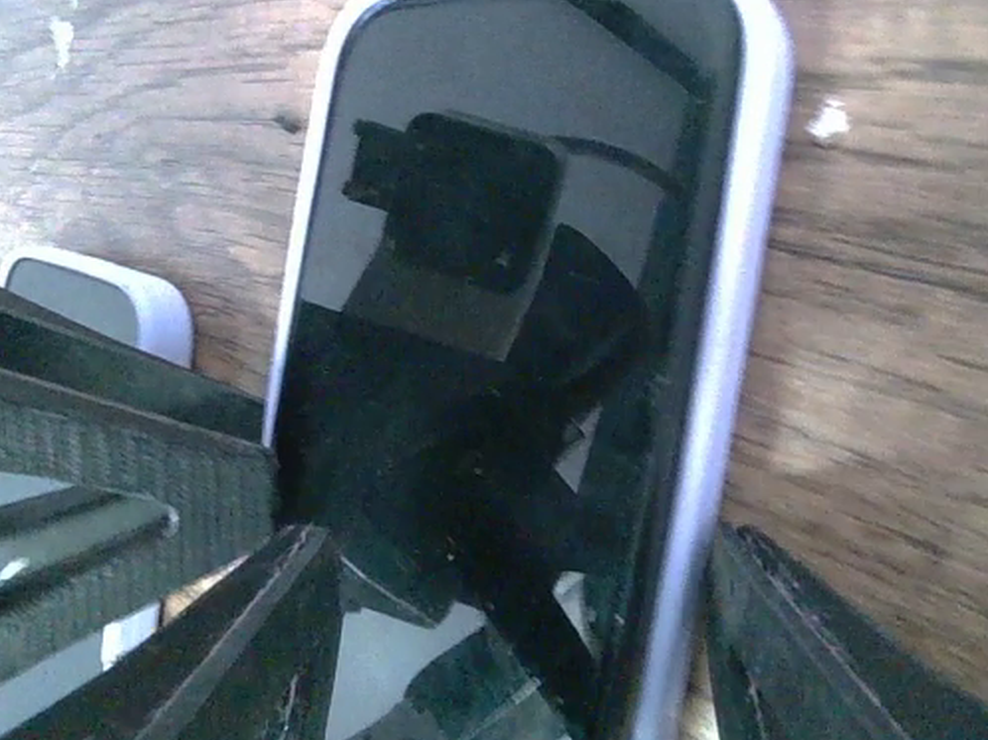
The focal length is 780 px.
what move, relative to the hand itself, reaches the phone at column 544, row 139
right by 0.2 centimetres / up by 4.7 centimetres / forward by 3.0 centimetres

